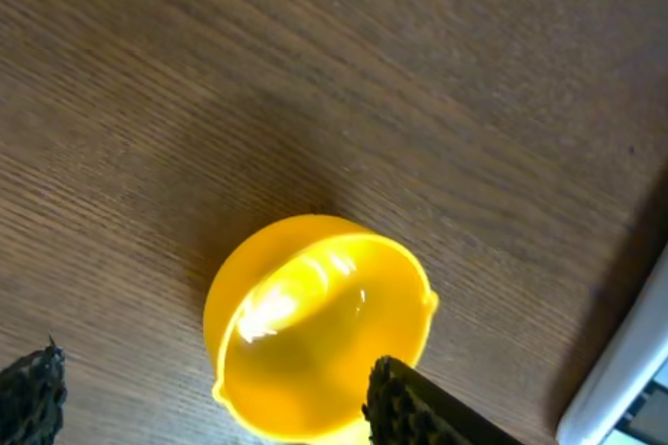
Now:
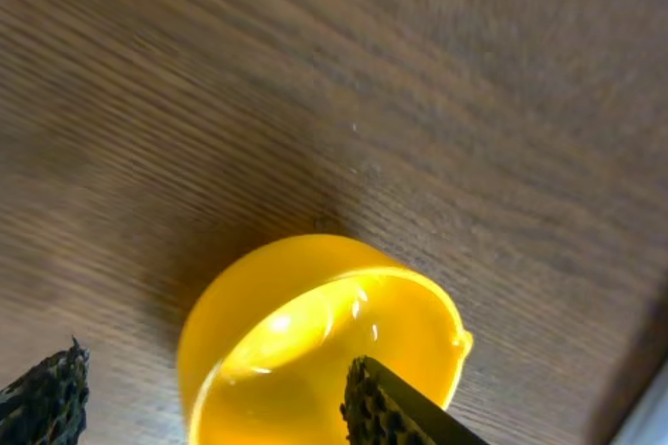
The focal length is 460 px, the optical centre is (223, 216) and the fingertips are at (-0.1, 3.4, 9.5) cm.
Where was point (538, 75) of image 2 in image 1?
[493, 95]
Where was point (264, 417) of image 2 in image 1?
[272, 371]
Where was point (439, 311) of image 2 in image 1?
[412, 275]
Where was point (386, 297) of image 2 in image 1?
[370, 264]
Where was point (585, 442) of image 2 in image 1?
[544, 412]
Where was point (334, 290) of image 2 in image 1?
[328, 260]
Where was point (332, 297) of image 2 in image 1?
[327, 267]
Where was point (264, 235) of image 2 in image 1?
[272, 217]
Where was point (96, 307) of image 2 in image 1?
[137, 274]
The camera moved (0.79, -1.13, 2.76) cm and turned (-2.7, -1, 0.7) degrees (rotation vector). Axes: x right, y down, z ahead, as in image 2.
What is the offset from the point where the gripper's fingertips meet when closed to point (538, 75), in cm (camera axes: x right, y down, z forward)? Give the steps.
Match in image 1: (493, 95)
Lens distortion: small
Without the rotation = (493, 95) rotated by (2.7, 1, -0.7) degrees = (506, 67)
Parallax in x = 506 − 538 = -32 px
Pixels from centre = 506 − 223 = 283 px
Depth = (focal length × move right − pixels from centre × move ahead) ÷ parallax = (460 × 0.79 − 283 × 2.76) ÷ (-32) = (363.4 − 781.08) ÷ (-32) = -417.68 ÷ (-32) = 13.1 cm
Right of the camera ≈ 9.1 cm
Down from the camera ≈ -4.1 cm
From the fingertips = (right, down, depth) − fingertips = (9.1, -4.1, 13.1) − (-0.1, 3.4, 9.5) = (9.2, -7.5, 3.6) cm
Would closing now pinch that exact spot? no
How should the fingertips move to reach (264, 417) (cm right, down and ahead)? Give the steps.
Match in image 1: (272, 371)
Lens distortion: small
Without the rotation = (272, 371) rotated by (2.7, 1, -0.7) degrees = (281, 347)
Parallax in y = 347 − 417 = -70 px
Pixels from centre = 347 − 216 = 131 px
Depth = (focal length × move down − pixels from centre × move ahead) ÷ parallax = (460 × (-1.13) − 131 × 2.76) ÷ (-70) = (-519.8 − 361.56) ÷ (-70) = -881.36 ÷ (-70) = 12.6 cm
Right of the camera = (x − centre x) × depth ÷ focal length = (264 − 223) × 12.6 ÷ 460 = 1.1 cm
Down from the camera = (y − centre y) × depth ÷ focal length = (417 − 216) × 12.6 ÷ 460 = 5.5 cm
From the fingertips = (right, down, depth) − fingertips = (1.1, 5.5, 12.6) − (-0.1, 3.4, 9.5) = (1.2, 2.1, 3.1) cm
Would closing now pinch that exact spot? no
